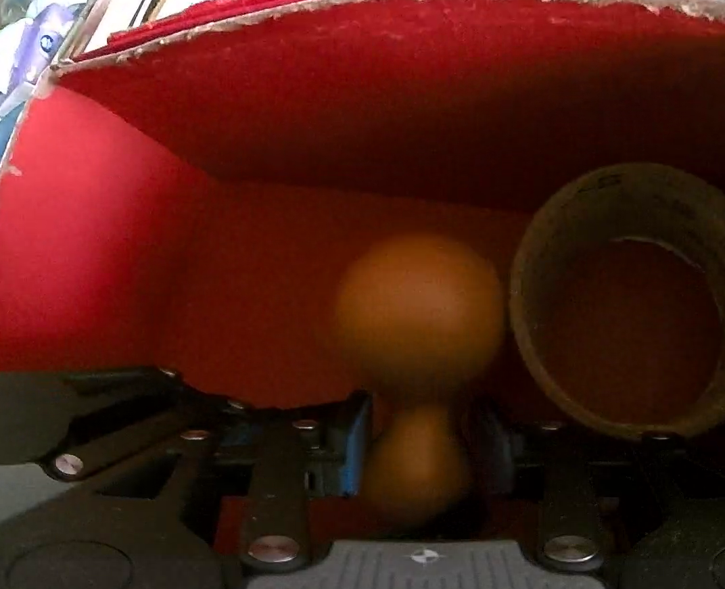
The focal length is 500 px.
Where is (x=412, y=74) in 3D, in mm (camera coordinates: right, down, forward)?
(12, -60, 128)

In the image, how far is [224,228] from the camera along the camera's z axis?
27.8 centimetres

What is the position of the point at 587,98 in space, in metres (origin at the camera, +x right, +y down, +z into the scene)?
(0.056, -0.050, 0.112)

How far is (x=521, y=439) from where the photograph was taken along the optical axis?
0.10m

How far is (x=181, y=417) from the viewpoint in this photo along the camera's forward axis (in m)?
0.14

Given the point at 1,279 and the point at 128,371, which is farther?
the point at 1,279

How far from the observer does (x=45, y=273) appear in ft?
0.68

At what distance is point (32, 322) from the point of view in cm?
20.5

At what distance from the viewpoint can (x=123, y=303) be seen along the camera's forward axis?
254 millimetres

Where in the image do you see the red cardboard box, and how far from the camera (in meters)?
(88,220), 0.225 meters

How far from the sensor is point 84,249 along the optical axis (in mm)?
226

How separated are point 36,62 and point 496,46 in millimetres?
665

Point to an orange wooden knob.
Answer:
[420,308]

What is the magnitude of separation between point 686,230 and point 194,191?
0.830ft

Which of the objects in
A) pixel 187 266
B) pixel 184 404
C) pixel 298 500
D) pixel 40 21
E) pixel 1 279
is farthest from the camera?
pixel 40 21

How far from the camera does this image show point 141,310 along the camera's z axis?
267 mm

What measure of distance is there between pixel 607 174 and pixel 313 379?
15.3 cm

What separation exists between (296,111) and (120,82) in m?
0.08

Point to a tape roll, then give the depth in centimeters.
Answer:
[643, 301], 17.1 centimeters

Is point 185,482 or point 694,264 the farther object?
point 694,264
